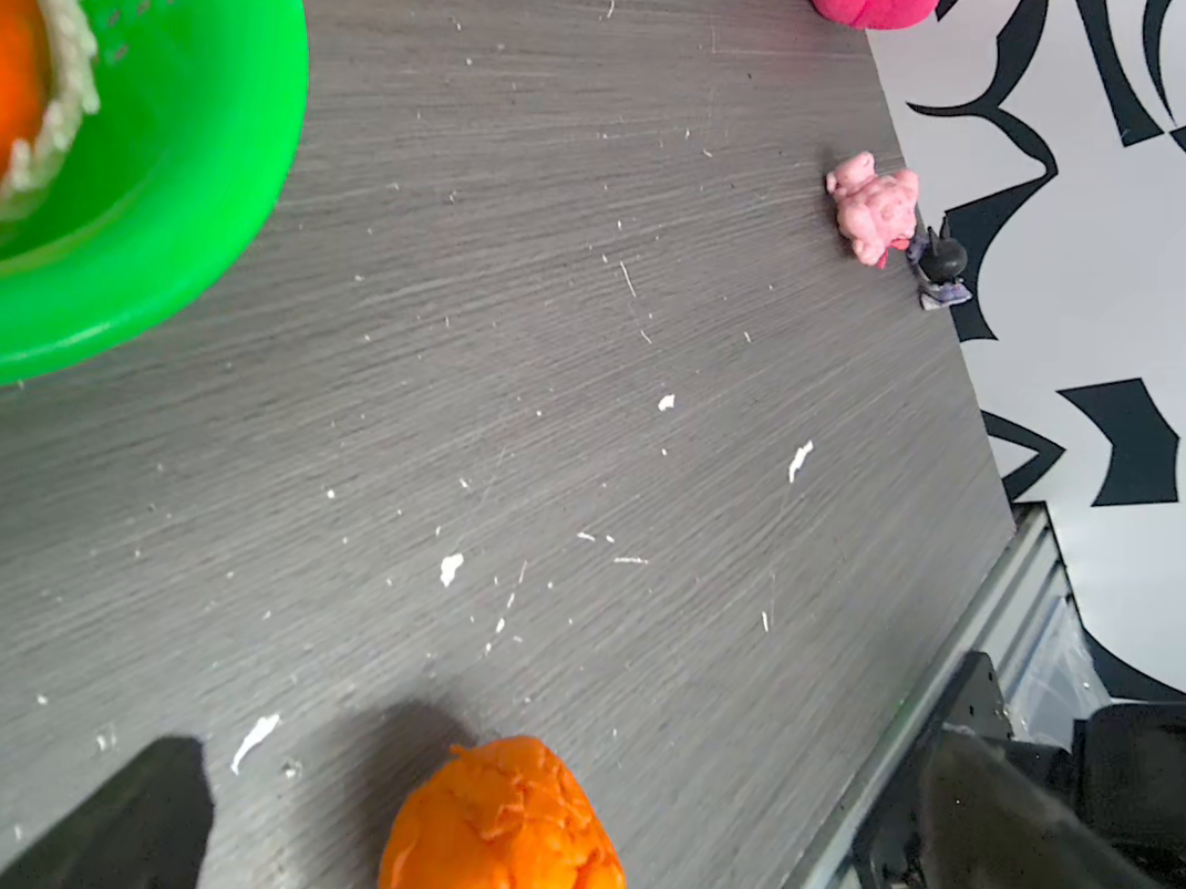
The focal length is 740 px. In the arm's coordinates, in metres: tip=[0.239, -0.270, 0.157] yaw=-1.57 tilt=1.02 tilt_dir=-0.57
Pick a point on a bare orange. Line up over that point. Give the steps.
Bare orange: at (499, 882)
Going straight down, the gripper lands at: (193, 709)
Gap right in the image ~ 0.061 m
Gap up in the image ~ -0.037 m
Image right, in the arm's axes = (cos(yaw), sin(yaw)) = (cos(-1.57), sin(-1.57)) = (0.001, -1.000)
Image up, in the arm's axes = (-sin(yaw), cos(yaw)) = (1.000, 0.001)
Move = gap right * image right + gap up * image up = 0.061 * (0.001, -1.000) + (-0.037) * (1.000, 0.001) = (-0.037, -0.061) m
Goal = tip + move = (0.239, -0.270) + (-0.037, -0.061) = (0.202, -0.331) m
Length of the move = sqrt((-0.037)**2 + (-0.061)**2) = 0.071 m
Lined up to begin with (within 0.02 m)? 0.071 >= 0.02, so no
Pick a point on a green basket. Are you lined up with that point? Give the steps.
Green basket: at (176, 182)
Going straight down, the gripper lands at: (193, 709)
Gap right in the image ~ -0.044 m
Gap up in the image ~ 0.087 m
Image right, in the arm's axes = (cos(yaw), sin(yaw)) = (cos(-1.57), sin(-1.57)) = (0.001, -1.000)
Image up, in the arm's axes = (-sin(yaw), cos(yaw)) = (1.000, 0.001)
Move = gap right * image right + gap up * image up = -0.044 * (0.001, -1.000) + 0.087 * (1.000, 0.001) = (0.087, 0.044) m
Goal = tip + move = (0.239, -0.270) + (0.087, 0.044) = (0.326, -0.226) m
Length of the move = sqrt(0.087**2 + 0.044**2) = 0.097 m
Lined up (within 0.02 m)? 0.097 >= 0.02, so no
